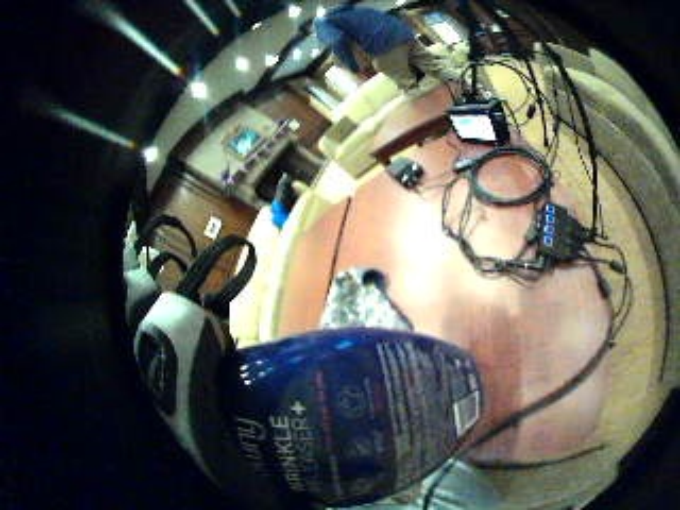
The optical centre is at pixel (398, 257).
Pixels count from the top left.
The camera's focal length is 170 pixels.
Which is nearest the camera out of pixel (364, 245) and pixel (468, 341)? pixel (468, 341)
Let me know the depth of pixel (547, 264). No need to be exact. approx. 16 cm
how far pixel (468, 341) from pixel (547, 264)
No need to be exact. approx. 15 cm
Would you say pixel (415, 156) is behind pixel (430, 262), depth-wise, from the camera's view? yes
